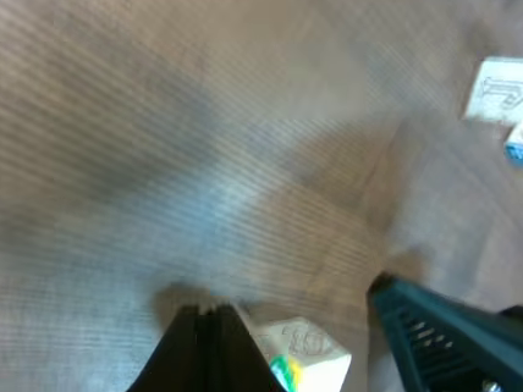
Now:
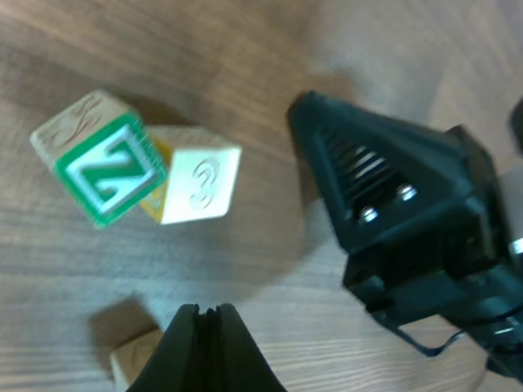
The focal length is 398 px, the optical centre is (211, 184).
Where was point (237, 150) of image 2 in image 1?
[348, 356]
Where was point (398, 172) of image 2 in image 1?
[479, 368]
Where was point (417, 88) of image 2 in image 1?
[469, 249]
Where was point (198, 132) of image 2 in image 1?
[306, 330]
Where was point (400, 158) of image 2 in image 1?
[484, 357]
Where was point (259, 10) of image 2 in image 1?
[360, 215]
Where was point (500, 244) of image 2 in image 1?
moved
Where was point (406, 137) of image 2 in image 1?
[487, 333]
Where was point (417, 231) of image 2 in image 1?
out of view
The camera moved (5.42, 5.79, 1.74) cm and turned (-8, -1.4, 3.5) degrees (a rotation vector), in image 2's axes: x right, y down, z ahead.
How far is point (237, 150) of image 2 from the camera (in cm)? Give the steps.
Same point in image 1: (348, 356)
Lens distortion: small
With the camera's turn undone = (348, 356) rotated by (8, 1.4, -3.5) degrees = (360, 286)
Shift in y = 286 − 150 = 136 px
Pixels from centre = 286 − 184 = 102 px
Depth = (focal length × move down − pixels from centre × move ahead) ÷ shift = (398 × 5.79 − 102 × 1.74) ÷ 136 = (2304.42 − 177.48) ÷ 136 = 2126.94 ÷ 136 = 15.6 cm
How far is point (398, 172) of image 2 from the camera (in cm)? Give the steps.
Same point in image 1: (479, 368)
Lens distortion: small
With the camera's turn undone = (479, 368) rotated by (8, 1.4, -3.5) degrees = (488, 291)
Shift in y = 291 − 172 = 119 px
Pixels from centre = 291 − 184 = 107 px
Depth = (focal length × move down − pixels from centre × move ahead) ÷ shift = (398 × 5.79 − 107 × 1.74) ÷ 119 = (2304.42 − 186.18) ÷ 119 = 2118.24 ÷ 119 = 17.8 cm
